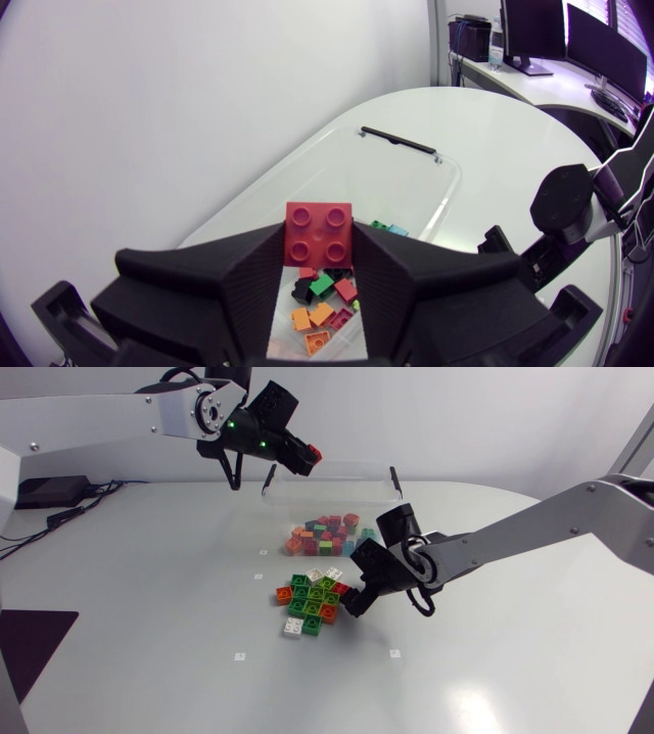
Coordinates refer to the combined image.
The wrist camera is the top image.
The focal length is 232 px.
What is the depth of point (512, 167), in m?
0.400
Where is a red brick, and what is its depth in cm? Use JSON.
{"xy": [318, 234], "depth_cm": 10.0}
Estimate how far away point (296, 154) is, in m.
0.614
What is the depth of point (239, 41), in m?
0.421
